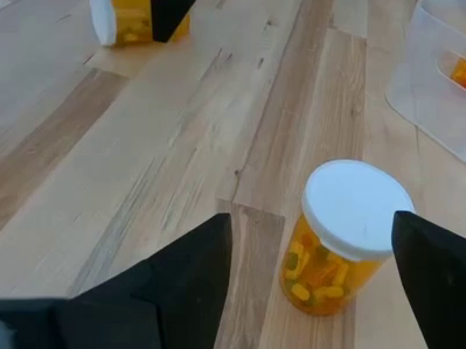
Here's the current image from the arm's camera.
In a y-up frame laid over the photo, is the y component of the offset vector from the white cap at (353, 195) toward the pill bottle at (340, 249) positive or negative? negative
To set a sponge in the opposite half of the image from the white cap at (353, 195), should the robot put it in the right or left half? left
Sweeping your gaze up the frame from its lower edge, which would you notice first, the pill bottle at (340, 249) or the white cap at (353, 195)? the pill bottle
